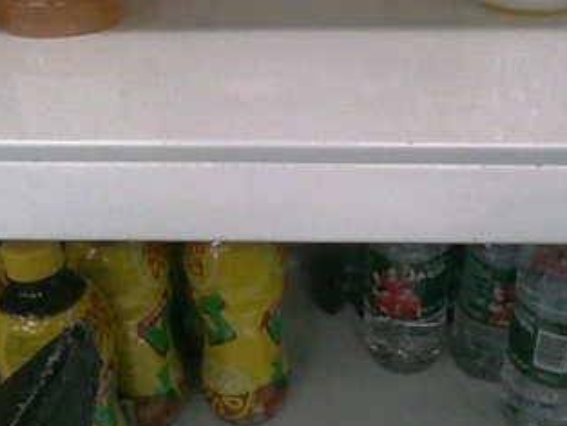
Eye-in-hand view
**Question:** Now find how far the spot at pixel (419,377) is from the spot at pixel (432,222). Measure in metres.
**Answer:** 0.346 metres

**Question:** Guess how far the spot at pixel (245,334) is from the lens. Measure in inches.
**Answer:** 19.3 inches

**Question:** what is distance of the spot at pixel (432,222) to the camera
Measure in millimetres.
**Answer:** 261 millimetres

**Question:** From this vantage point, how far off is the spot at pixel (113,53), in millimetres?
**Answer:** 347 millimetres

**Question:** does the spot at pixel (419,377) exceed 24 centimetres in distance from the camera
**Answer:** Yes

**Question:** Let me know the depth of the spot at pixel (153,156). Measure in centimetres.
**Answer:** 26.1 centimetres

